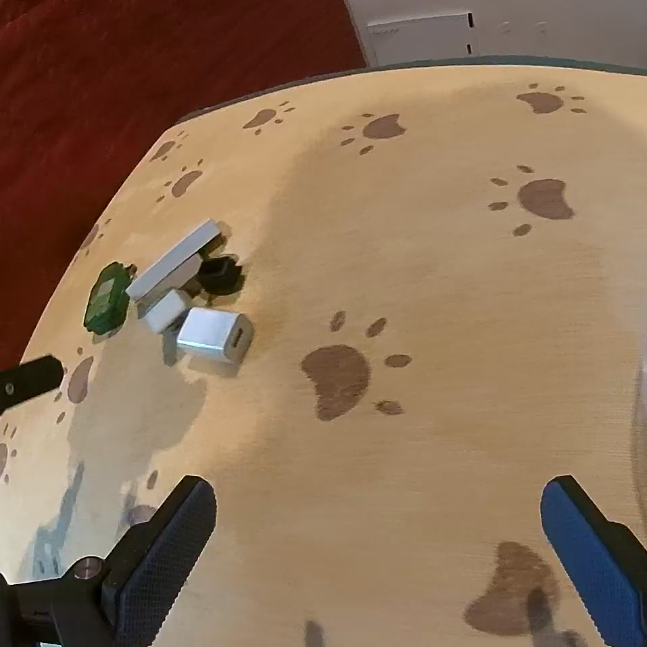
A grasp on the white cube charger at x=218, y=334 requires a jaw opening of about 1.2 inches.
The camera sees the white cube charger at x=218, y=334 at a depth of 9.3 inches.
